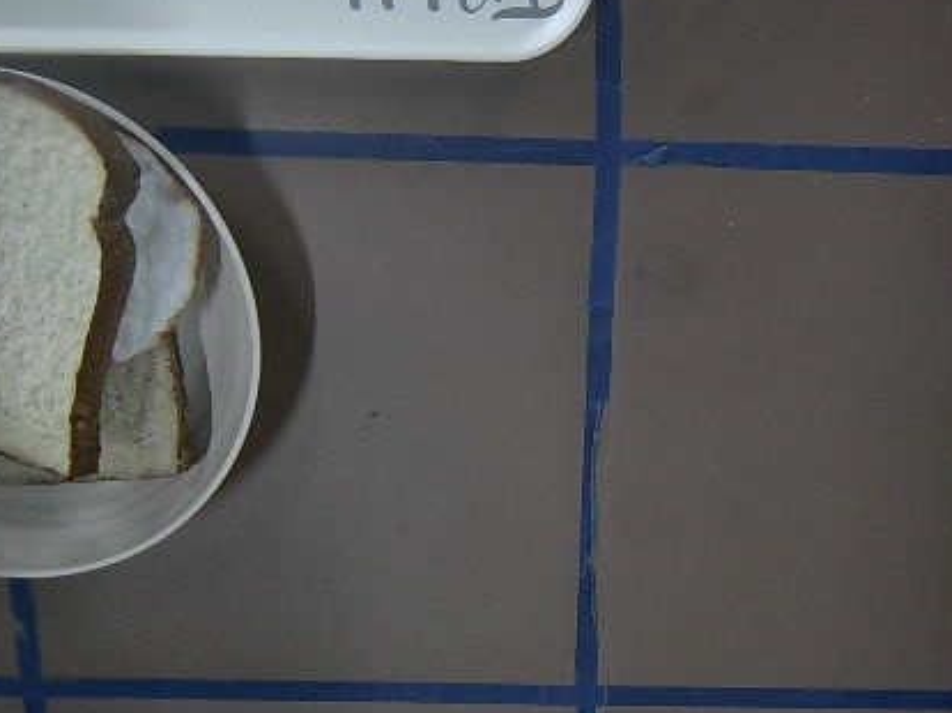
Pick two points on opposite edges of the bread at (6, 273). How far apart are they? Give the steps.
Real size ~ 14.1 cm
Opposite edges: (6, 74), (6, 454)
Apparent size = 454 - 74 = 380 px
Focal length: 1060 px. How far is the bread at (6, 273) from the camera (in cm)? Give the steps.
Distance = focal length * real size / apparent size = 1060 * 14.1 / 380 = 39.3 cm
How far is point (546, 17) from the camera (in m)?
0.404
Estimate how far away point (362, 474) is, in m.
0.451
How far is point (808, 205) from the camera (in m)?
0.428
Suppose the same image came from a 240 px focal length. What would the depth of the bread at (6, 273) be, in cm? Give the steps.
Distance = focal length * real size / apparent size = 240 * 14.1 / 380 = 8.9 cm
